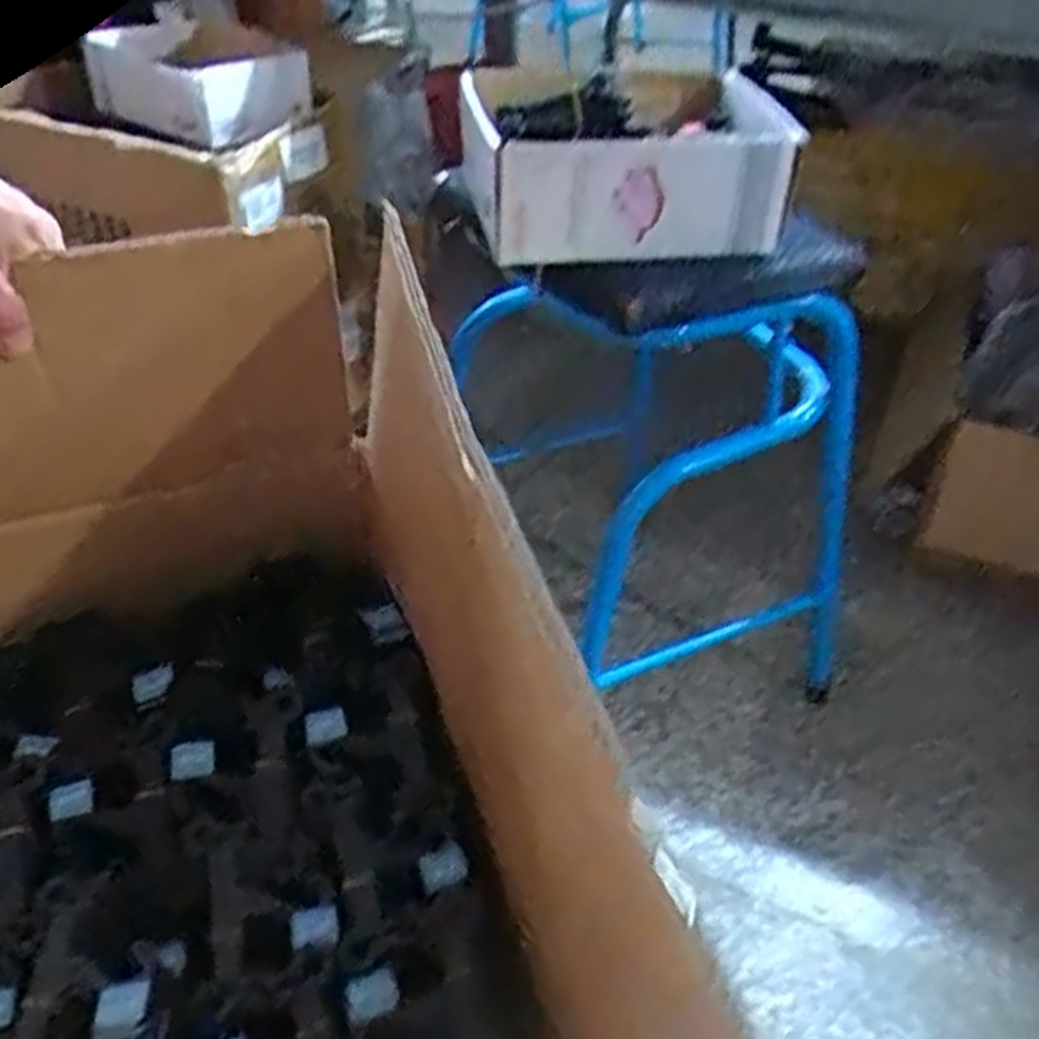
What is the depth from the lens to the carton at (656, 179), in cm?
80.7
